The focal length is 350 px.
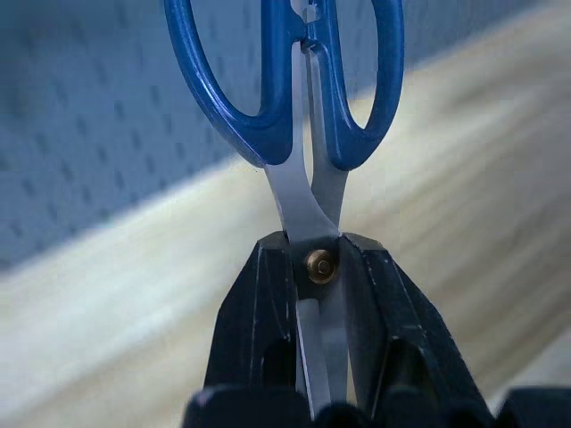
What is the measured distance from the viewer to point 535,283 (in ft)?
0.670

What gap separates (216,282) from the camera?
0.216m

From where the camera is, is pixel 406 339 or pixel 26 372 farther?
pixel 26 372

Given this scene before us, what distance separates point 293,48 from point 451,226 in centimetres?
17.8

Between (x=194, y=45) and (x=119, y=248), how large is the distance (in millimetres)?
186

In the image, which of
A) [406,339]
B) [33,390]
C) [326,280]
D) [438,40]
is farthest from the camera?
[438,40]

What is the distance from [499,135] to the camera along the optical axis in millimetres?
274

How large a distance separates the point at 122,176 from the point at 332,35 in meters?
0.206

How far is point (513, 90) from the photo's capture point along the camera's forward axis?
305 mm

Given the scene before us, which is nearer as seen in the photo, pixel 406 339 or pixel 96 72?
pixel 406 339

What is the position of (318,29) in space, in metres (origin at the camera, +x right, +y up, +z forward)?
(0.009, 0.052, 0.098)

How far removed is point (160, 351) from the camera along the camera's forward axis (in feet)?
0.637

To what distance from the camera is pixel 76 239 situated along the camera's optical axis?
0.784 feet

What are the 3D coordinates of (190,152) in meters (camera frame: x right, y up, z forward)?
(-0.073, 0.048, 0.270)

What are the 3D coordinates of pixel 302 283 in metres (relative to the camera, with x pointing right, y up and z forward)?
(0.005, -0.019, 0.099)

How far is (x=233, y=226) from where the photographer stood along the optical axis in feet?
0.780

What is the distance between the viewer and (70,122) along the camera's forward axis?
0.217 metres

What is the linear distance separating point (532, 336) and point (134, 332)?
0.221 meters

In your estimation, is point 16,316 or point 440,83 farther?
point 440,83

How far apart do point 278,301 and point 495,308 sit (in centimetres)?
17.9

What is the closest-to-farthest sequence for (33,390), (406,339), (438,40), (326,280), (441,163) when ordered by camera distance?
(406,339), (326,280), (33,390), (441,163), (438,40)

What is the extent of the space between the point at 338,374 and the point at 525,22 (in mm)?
438

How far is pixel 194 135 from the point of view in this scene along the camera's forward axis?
0.266 metres
